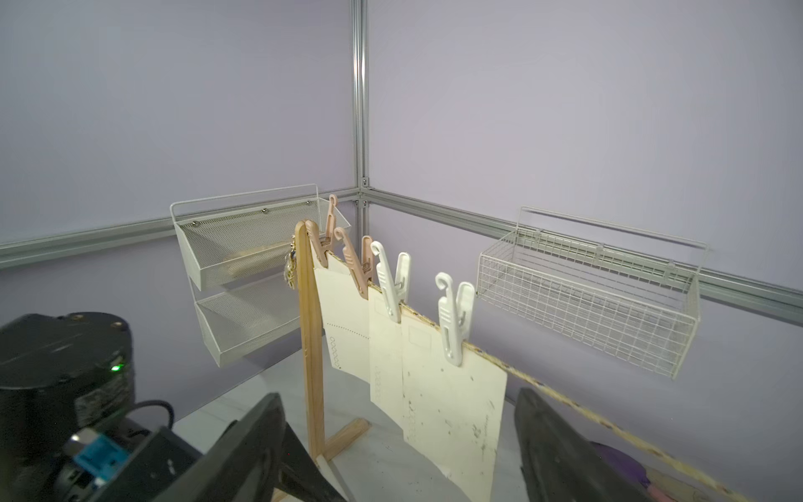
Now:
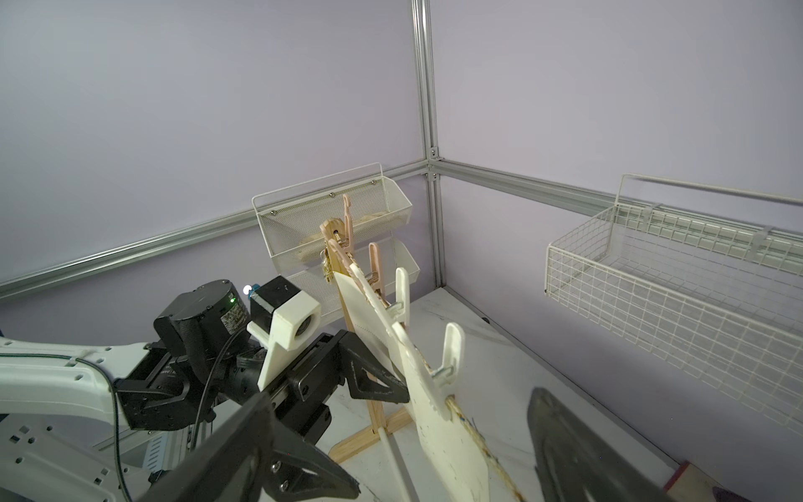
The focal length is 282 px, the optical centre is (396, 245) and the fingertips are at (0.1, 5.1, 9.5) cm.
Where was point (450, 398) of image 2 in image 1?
[464, 341]
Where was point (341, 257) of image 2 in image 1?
[318, 256]
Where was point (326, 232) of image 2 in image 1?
[298, 233]
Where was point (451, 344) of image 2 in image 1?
[460, 297]
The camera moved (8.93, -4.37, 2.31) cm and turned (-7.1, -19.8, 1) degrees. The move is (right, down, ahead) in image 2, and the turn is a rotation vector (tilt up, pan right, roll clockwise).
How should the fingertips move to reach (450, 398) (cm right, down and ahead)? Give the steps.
Match in image 1: (464, 341)
Lens distortion: small
With the camera's turn undone = (464, 341) rotated by (7.1, 19.8, -1) degrees = (578, 313)
Shift in x = 578 − 450 = 128 px
Pixels from centre = 578 − 396 = 182 px
Depth = (focal length × move right − pixels from centre × move ahead) / shift = (282 × 8.93 − 182 × 2.31) / 128 = (2518.26 − 420.42) / 128 = 2097.84 / 128 = 16.4 cm
Right of the camera ≈ 3.1 cm
Down from the camera ≈ 8.3 cm
From the fingertips = (right, down, depth) − fingertips = (3.1, 8.3, 16.4) − (0.1, 5.1, 9.5) = (3.0, 3.2, 6.9) cm
If I closed now, would that point be between the fingertips? no
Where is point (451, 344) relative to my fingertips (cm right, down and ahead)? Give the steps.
Match in image 1: (460, 297)
Lens distortion: small
With the camera's turn undone = (460, 297) rotated by (7.1, 19.8, -1) degrees = (575, 264)
Shift in x = 575 − 451 = 124 px
Pixels from centre = 575 − 396 = 179 px
Depth = (focal length × move right − pixels from centre × move ahead) / shift = (282 × 8.93 − 179 × 2.31) / 124 = (2518.26 − 413.49) / 124 = 2104.77 / 124 = 17.0 cm
Right of the camera ≈ 3.3 cm
Down from the camera ≈ 5.6 cm
From the fingertips = (right, down, depth) − fingertips = (3.3, 5.6, 17.0) − (0.1, 5.1, 9.5) = (3.2, 0.5, 7.5) cm
If I closed now, would that point be between the fingertips? no
